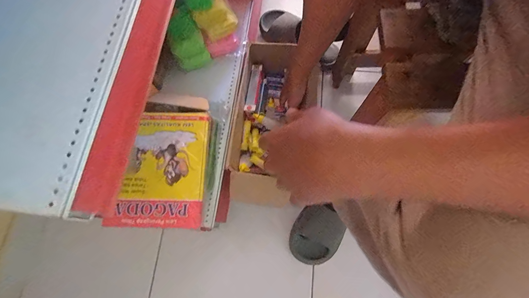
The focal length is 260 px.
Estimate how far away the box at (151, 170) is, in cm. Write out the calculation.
Endpoints: (156, 112), (156, 227)
Physical size ≈ 22.1 cm
Size in the image = 227 − 112 = 115 px
Distance = focal length × physical size ÷ size in the image = 260 × 22.1 ÷ 115 = 50.0 cm
